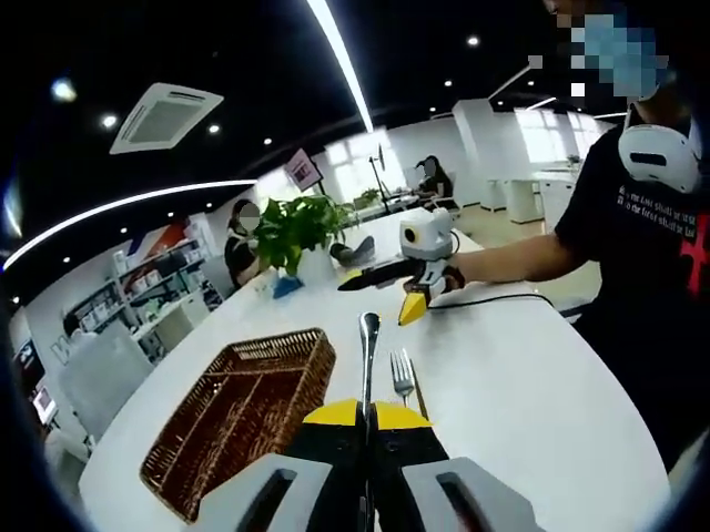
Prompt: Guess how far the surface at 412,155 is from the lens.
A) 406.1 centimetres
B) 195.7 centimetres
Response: A

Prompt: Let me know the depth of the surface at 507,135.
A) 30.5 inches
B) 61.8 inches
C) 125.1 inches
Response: C

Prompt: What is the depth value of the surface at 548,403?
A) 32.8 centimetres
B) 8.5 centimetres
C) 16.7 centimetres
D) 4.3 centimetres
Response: C

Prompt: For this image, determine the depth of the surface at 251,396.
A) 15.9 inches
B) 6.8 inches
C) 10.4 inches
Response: C

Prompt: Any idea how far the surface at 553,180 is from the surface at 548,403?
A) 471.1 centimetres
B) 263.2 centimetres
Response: B

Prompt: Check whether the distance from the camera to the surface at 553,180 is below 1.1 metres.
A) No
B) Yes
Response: A

